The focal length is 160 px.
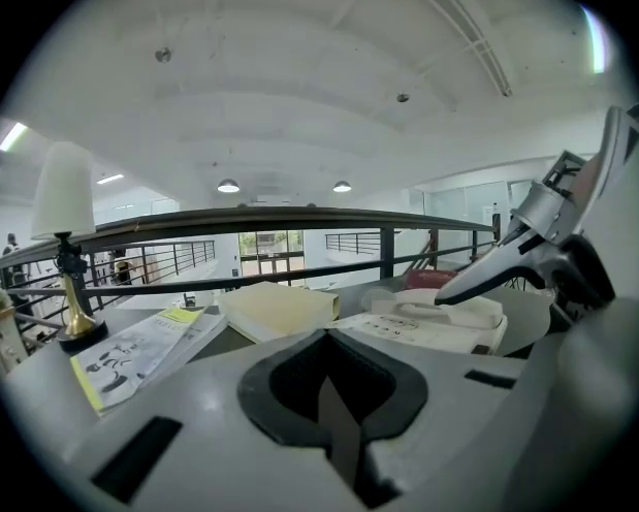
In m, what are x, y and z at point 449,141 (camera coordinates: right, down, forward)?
(2.817, -2.486, 2.299)

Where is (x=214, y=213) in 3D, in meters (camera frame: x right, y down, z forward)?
(-0.327, -0.132, 0.424)

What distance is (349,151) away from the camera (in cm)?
416.5

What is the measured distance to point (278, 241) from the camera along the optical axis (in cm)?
789.6

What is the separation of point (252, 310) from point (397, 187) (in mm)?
4758

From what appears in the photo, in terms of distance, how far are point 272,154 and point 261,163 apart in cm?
55.9

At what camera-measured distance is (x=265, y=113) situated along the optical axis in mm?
2552

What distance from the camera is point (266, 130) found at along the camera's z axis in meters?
3.09

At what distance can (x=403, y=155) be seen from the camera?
342.6cm

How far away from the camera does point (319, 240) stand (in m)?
8.18

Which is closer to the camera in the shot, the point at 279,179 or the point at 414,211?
the point at 414,211

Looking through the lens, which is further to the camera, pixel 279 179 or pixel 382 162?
pixel 279 179

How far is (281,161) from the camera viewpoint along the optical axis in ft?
14.55

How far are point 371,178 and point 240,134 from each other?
402.3 centimetres

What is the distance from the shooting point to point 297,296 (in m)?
0.34

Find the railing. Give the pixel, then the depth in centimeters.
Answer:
(250,220), 46.4 centimeters

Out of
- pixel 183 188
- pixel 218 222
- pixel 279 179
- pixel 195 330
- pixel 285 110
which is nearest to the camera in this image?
pixel 195 330

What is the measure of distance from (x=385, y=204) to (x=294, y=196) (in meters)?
4.00
